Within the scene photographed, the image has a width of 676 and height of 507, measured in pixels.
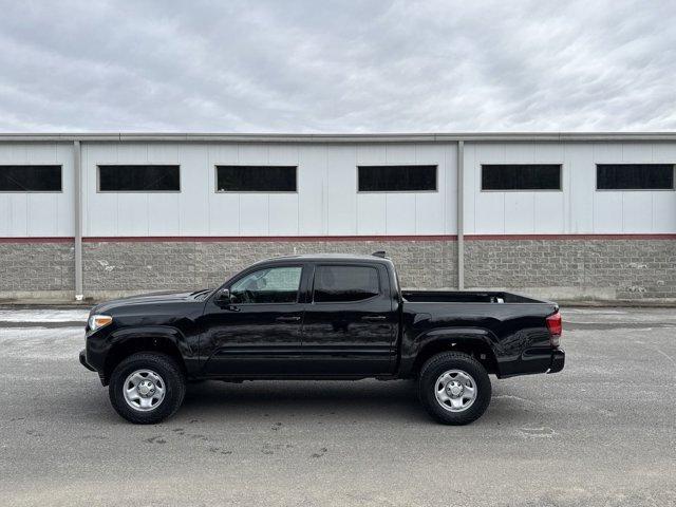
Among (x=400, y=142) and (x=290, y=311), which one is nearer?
(x=290, y=311)

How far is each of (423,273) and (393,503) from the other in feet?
44.2

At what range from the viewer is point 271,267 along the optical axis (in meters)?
5.83

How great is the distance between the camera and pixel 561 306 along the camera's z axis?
624 inches

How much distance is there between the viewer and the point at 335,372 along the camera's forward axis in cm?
565

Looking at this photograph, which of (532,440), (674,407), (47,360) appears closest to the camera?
(532,440)

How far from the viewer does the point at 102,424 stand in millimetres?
5520

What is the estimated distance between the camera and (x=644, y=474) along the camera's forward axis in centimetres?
422

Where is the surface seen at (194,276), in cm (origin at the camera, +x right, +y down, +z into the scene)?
(-461, 73, 1680)

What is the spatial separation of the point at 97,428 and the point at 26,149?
14.4m

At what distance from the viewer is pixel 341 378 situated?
5.72m

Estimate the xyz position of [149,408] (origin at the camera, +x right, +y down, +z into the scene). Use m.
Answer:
(-2.00, 1.64, 5.53)

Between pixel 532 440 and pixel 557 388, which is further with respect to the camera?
pixel 557 388

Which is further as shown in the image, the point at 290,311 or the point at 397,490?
the point at 290,311

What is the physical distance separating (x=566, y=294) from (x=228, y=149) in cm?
1189

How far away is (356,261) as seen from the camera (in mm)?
5906

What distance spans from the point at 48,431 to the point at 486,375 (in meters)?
4.53

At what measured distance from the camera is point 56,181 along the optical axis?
16781 mm

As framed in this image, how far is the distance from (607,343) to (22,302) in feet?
53.1

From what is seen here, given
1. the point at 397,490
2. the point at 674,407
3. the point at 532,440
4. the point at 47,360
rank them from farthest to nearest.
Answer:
1. the point at 47,360
2. the point at 674,407
3. the point at 532,440
4. the point at 397,490

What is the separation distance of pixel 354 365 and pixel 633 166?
1530 centimetres

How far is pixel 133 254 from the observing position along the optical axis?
16734 millimetres

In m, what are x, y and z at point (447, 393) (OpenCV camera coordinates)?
(1.16, 1.48, 5.53)
